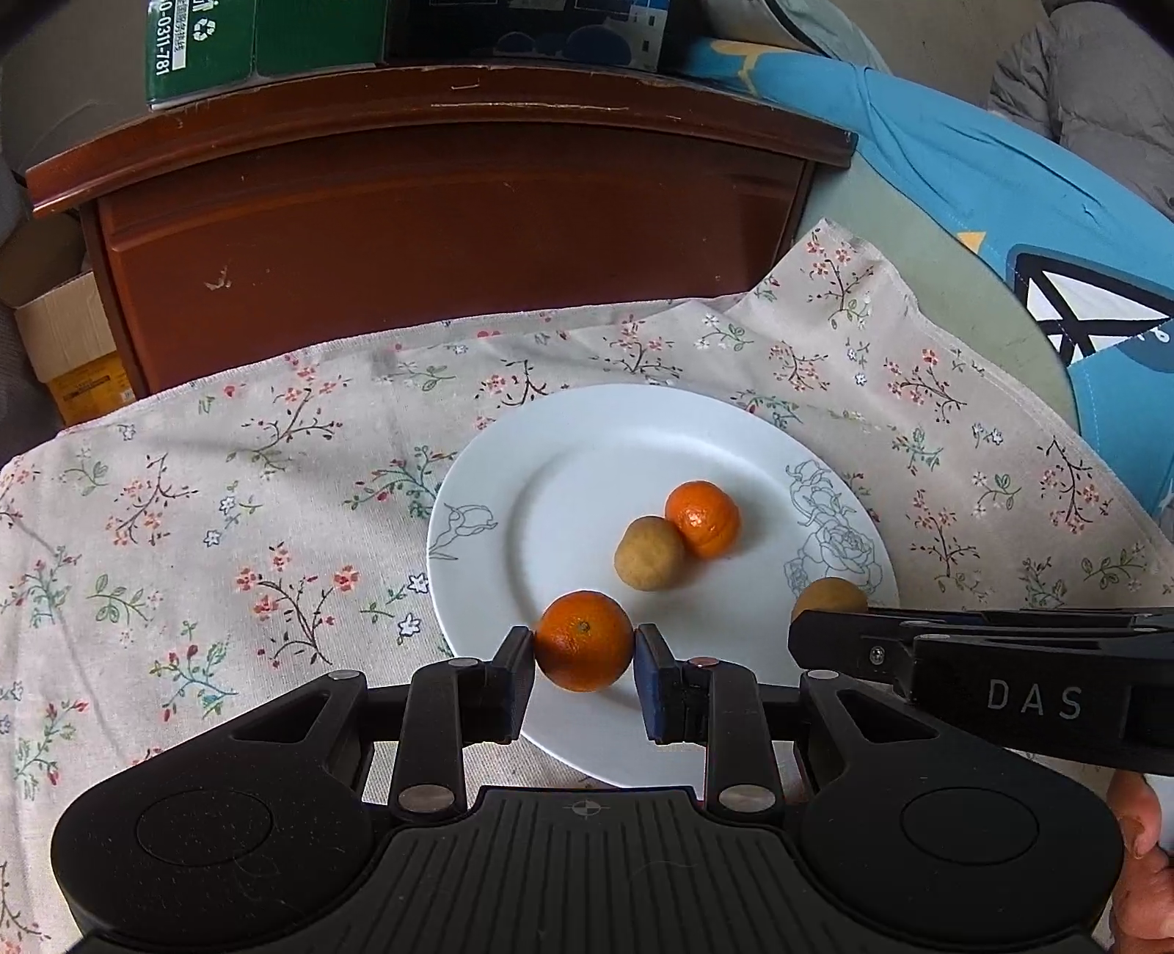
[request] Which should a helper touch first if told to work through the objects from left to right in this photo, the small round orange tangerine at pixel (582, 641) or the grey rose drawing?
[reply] the small round orange tangerine
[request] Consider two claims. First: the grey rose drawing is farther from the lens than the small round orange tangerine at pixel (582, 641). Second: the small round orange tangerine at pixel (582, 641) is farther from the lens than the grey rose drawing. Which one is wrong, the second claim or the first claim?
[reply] the second claim
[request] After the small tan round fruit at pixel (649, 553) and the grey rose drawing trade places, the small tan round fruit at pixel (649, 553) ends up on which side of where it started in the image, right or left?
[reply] right
